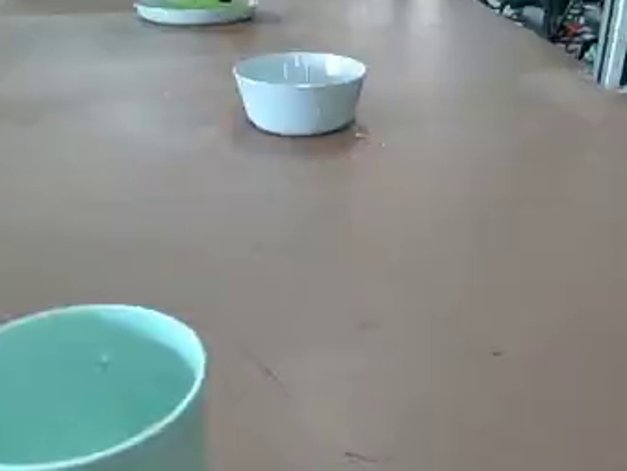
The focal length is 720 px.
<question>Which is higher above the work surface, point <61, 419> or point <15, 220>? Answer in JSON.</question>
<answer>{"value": "point <61, 419>"}</answer>
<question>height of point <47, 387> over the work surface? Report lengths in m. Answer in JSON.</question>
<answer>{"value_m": 0.057}</answer>
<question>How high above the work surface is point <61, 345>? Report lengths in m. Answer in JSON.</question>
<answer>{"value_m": 0.071}</answer>
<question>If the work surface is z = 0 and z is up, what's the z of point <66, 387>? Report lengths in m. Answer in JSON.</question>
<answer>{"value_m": 0.055}</answer>
